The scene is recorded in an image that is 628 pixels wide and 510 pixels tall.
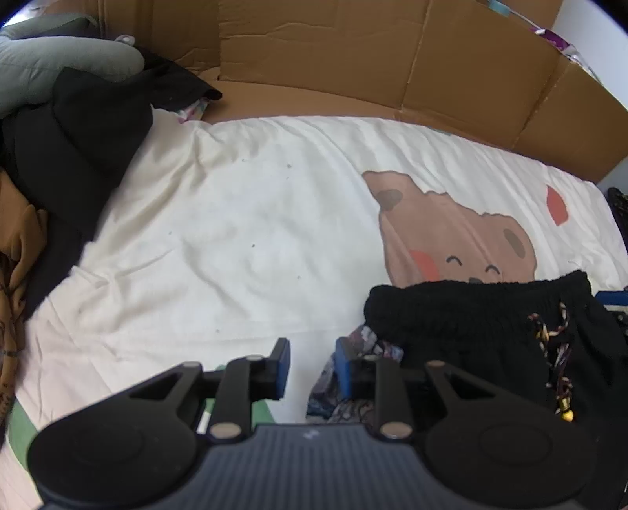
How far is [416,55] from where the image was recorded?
11.09 inches

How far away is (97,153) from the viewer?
6.79 inches

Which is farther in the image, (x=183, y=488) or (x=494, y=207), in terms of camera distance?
(x=494, y=207)

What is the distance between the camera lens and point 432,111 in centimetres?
34.6

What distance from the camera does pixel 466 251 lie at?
23.3 cm

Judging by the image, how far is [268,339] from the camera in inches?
7.29

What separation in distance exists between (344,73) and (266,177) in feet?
0.767

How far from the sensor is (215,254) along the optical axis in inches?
8.02

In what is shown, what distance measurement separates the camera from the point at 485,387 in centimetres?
7.3

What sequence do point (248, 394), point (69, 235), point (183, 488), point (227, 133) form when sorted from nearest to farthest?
point (183, 488) < point (248, 394) < point (69, 235) < point (227, 133)

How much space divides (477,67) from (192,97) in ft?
1.206

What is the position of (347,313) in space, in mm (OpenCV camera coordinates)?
(24, 23, 199)

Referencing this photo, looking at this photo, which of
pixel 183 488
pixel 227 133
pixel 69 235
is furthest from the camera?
pixel 227 133

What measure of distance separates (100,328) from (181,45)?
38.8 cm

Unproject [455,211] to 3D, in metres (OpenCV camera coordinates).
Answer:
(0.135, -0.065, 0.252)

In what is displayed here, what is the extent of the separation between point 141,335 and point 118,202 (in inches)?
4.39

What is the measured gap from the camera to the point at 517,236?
0.833ft

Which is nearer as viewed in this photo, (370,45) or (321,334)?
(321,334)

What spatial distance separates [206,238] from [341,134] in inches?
6.79

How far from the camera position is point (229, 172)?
0.237m

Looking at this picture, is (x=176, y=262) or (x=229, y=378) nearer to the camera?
(x=229, y=378)

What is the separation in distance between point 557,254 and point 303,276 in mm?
299

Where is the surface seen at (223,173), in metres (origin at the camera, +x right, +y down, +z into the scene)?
(-0.079, -0.093, 0.236)
